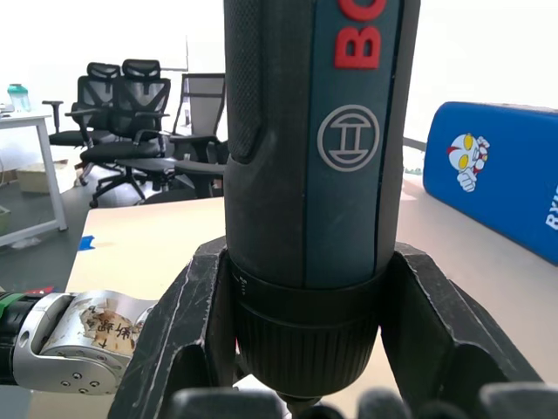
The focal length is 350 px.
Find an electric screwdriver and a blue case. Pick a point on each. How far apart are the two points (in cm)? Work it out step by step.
Electric screwdriver: at (318, 69), depth ≈ 5.6 cm
Blue case: at (491, 161), depth ≈ 54.9 cm
Gap in the image plane ≈ 33.3 cm
Depth gap = 54.9 - 5.6 = 49.3 cm
Total distance = √(gap in the image plane² + depth gap²) = √(33.3² + 49.3²) = 59.5 cm
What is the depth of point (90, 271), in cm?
41.6
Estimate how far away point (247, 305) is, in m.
0.074
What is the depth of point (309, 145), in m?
0.059
